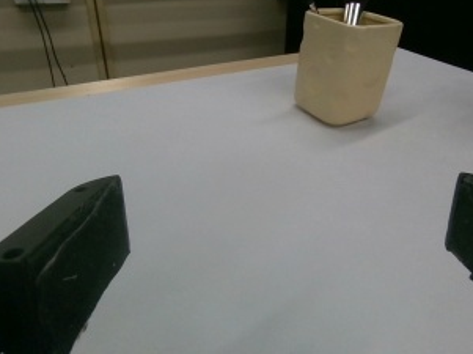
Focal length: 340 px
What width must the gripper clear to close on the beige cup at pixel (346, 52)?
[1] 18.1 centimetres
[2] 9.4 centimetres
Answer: [2] 9.4 centimetres
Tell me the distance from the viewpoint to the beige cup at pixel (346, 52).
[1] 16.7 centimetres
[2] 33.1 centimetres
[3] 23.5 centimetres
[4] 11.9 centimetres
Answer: [2] 33.1 centimetres
